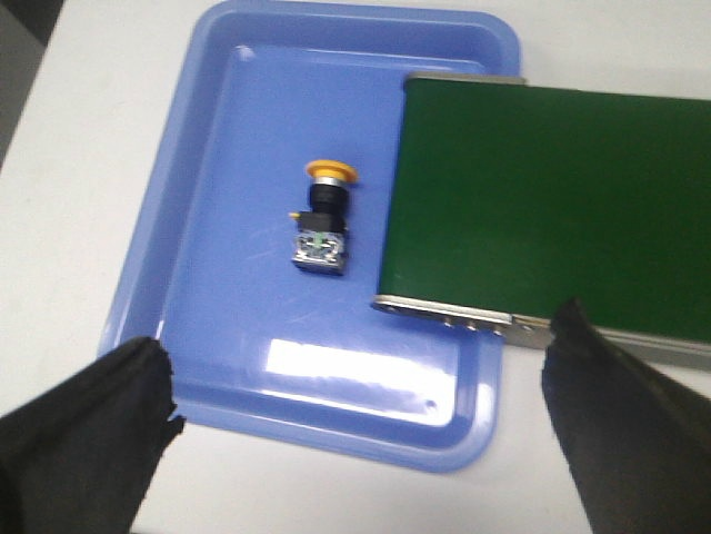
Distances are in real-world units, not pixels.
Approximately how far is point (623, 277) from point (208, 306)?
27.2 cm

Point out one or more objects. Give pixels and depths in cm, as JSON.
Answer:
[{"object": "blue tray", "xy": [222, 356], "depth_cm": 38.2}, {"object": "button", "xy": [322, 220], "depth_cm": 37.3}]

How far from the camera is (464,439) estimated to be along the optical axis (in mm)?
322

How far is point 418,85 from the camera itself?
36.1cm

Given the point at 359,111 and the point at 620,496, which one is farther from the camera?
the point at 359,111

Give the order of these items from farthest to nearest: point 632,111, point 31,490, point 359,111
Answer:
point 359,111 > point 632,111 > point 31,490

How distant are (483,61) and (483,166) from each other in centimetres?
13.5

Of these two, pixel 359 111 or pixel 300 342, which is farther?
pixel 359 111

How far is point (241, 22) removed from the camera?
1.479ft

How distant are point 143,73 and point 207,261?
0.611 ft

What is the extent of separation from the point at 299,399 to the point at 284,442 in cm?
3.3

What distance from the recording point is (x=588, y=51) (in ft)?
1.428

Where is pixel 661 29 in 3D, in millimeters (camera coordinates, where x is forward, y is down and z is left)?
(436, -169, -242)

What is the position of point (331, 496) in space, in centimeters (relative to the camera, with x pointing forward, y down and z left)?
(34.3, 15.9, 1.6)

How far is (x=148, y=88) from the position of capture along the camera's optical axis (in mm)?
465

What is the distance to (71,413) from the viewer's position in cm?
7.1

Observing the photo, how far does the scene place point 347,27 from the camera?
436 mm

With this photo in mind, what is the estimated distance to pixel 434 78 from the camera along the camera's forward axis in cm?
36.1
